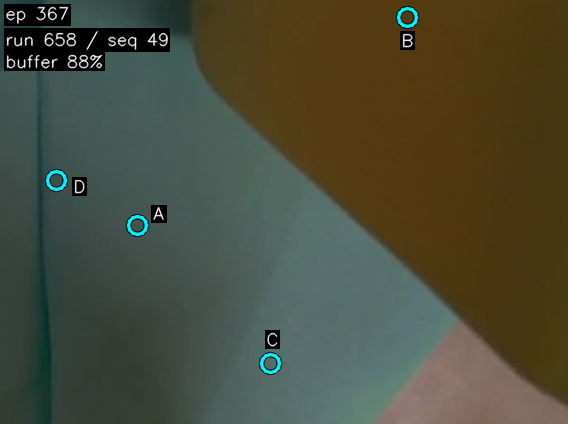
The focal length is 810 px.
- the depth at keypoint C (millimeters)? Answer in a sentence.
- By my estimate, keypoint C is 91 millimetres from the camera.
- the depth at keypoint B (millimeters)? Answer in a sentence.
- Measured from the camera, keypoint B is 46 millimetres away.
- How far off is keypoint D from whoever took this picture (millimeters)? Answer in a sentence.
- In camera coordinates, keypoint D has a depth of 71 millimetres.
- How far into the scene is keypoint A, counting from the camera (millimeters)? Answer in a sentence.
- Keypoint A has a depth from the camera of 76 millimetres.
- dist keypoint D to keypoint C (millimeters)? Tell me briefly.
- Straight-line distance, keypoint D to keypoint C: 34 millimetres.
